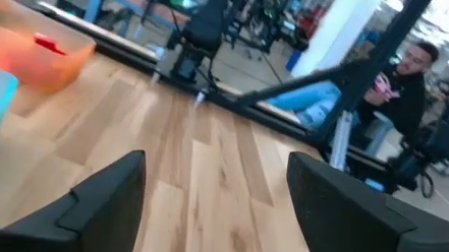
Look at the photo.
Along the camera's viewing axis, the point at 80,171 is 14.0 inches out.
Given the point at 175,221 and the point at 368,166, the farther one from the lens is the point at 368,166.
As the crow flies, the point at 175,221 to the point at 393,51 is 23.1 inches.
